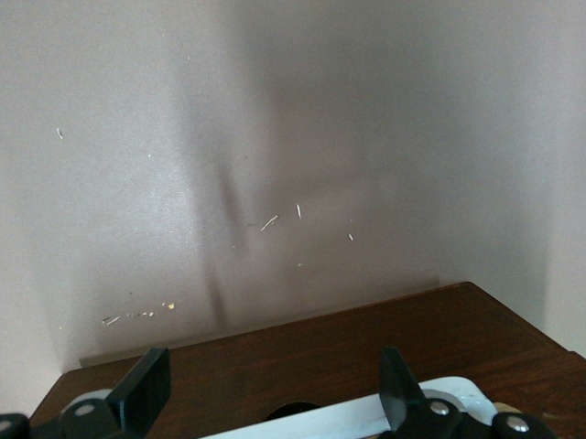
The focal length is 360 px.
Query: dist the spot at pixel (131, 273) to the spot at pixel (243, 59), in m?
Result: 0.173 m.
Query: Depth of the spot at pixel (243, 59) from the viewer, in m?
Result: 0.235 m.
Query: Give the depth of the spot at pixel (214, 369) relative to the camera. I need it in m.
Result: 0.244 m.
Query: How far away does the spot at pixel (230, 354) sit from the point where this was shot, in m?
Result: 0.258 m.
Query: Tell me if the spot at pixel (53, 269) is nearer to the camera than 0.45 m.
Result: Yes.
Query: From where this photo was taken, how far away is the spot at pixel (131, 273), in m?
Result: 0.263 m.
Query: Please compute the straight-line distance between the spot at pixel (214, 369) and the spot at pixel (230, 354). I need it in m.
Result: 0.017 m.
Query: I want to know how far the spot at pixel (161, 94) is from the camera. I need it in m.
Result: 0.233 m.
